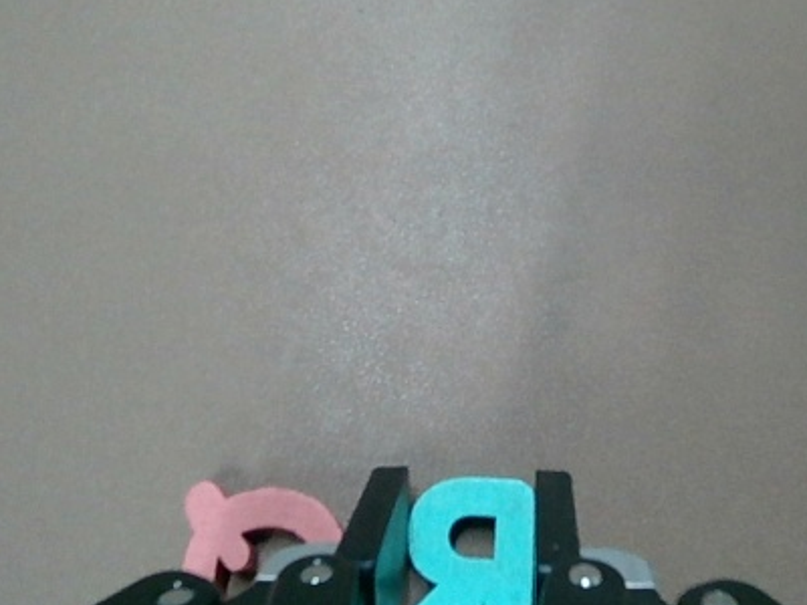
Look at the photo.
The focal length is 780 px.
1. distance from fingertips to the teal letter at (493,585)?
15 mm
